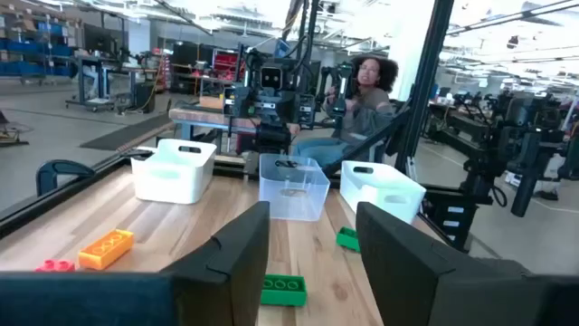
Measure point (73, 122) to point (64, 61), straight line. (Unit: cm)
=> 148.4 centimetres
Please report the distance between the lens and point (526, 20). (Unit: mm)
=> 3969 millimetres
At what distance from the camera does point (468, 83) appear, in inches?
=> 172.8 inches
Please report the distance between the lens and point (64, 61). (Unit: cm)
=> 485.7 centimetres
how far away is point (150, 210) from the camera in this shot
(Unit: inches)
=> 21.2 inches
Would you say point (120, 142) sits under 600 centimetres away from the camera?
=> yes
